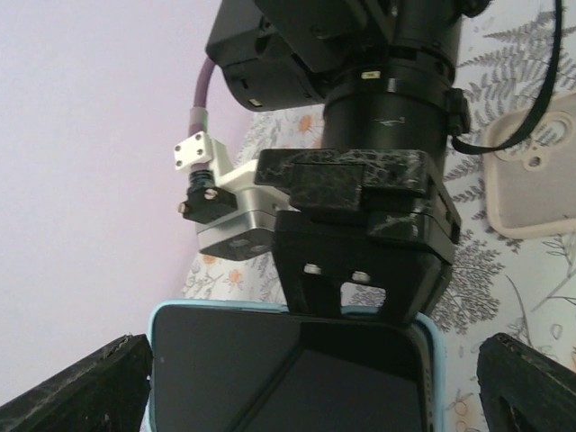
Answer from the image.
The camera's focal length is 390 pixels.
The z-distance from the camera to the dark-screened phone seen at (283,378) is 16 cm.
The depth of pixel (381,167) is 12 cm.
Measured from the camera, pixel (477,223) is 23 cm away.
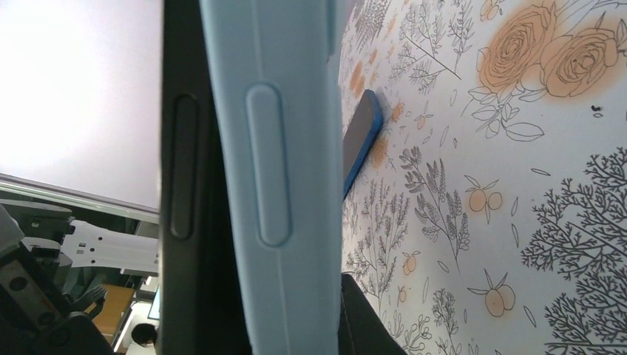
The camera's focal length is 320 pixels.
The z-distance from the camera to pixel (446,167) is 18 cm.
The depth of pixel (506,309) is 12 cm.
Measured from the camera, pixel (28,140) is 78 cm away.
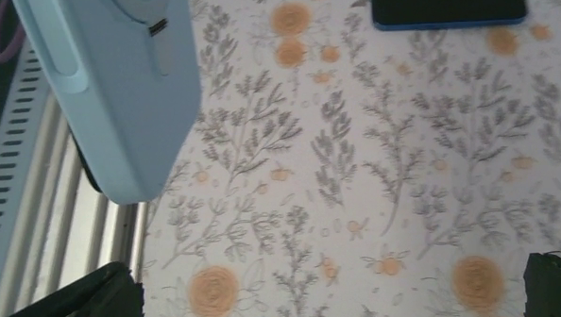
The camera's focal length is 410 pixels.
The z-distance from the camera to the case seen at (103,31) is 10 cm.
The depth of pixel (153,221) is 36 cm.
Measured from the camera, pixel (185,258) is 34 cm away.
